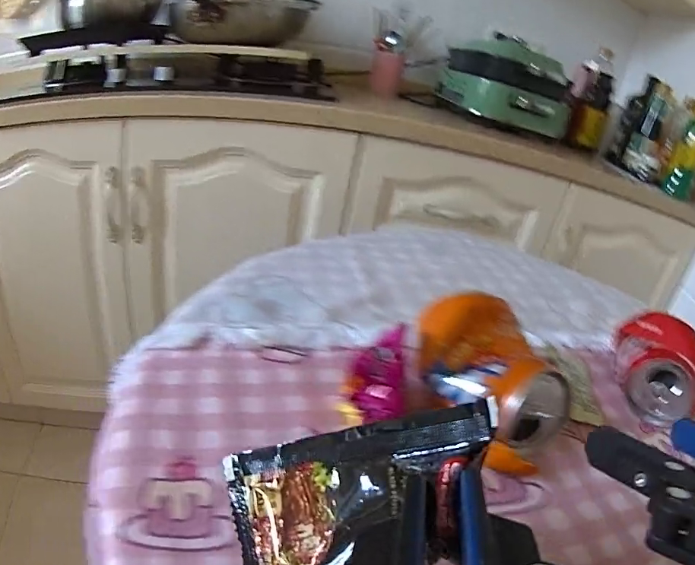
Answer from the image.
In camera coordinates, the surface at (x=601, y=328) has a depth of 0.391 m.
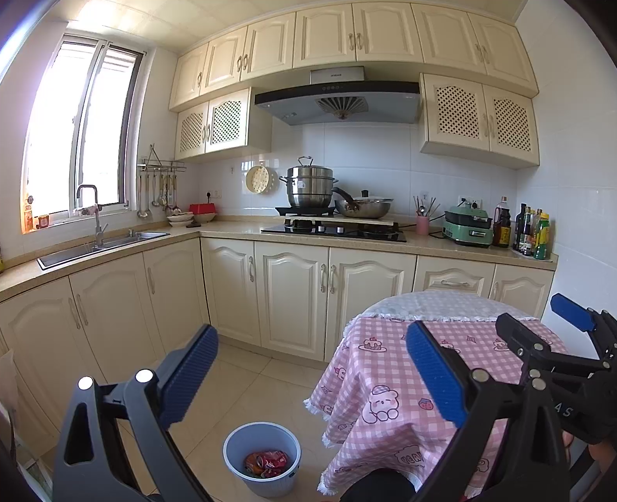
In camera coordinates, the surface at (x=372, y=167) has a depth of 1.510 m.
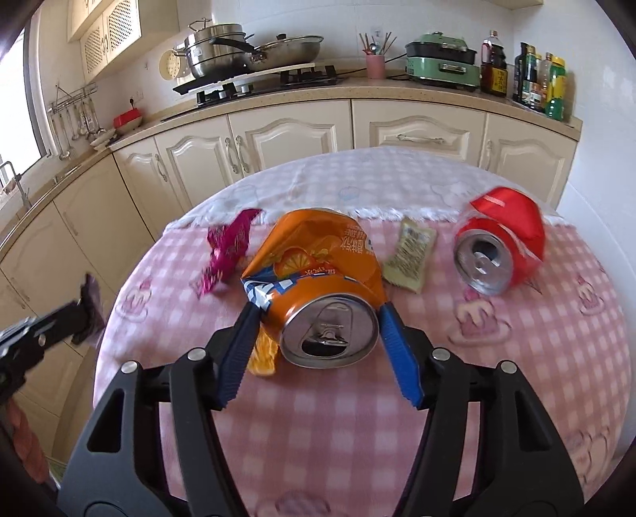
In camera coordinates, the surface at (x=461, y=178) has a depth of 0.297 m.
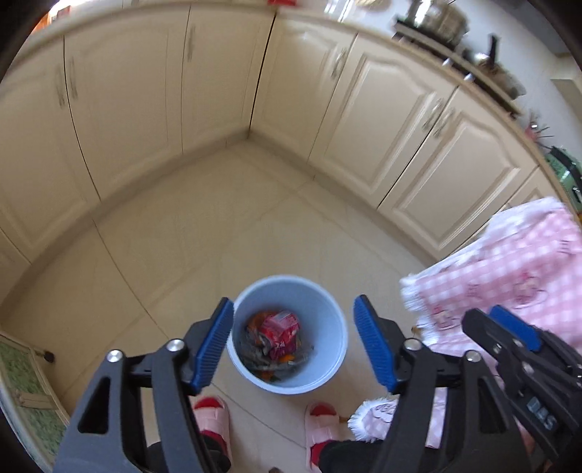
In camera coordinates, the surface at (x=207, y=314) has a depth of 0.623 m.
